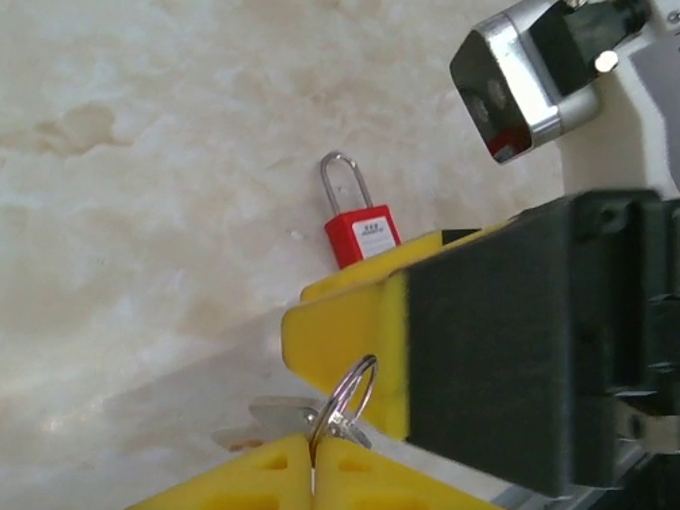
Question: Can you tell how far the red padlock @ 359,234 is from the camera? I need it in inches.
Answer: 12.5in.

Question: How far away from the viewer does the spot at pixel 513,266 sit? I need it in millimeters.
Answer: 108mm.

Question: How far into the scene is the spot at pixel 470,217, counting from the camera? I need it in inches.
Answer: 15.9in.

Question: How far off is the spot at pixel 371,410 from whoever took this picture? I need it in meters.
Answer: 0.112m.

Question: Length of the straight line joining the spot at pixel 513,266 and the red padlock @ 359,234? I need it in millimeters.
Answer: 211mm.

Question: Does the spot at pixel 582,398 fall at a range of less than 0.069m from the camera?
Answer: No.

